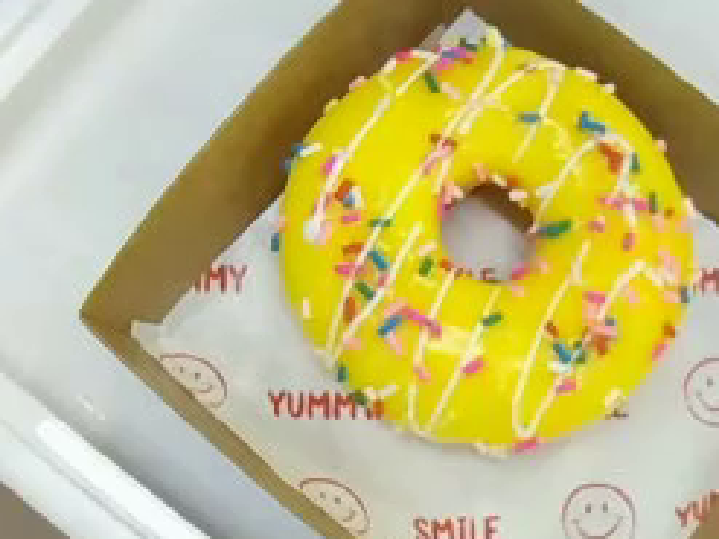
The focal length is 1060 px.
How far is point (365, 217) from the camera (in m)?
0.22
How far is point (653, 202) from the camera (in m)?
0.23
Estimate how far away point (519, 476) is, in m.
0.24
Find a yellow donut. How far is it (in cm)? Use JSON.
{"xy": [519, 362], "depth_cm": 21.8}
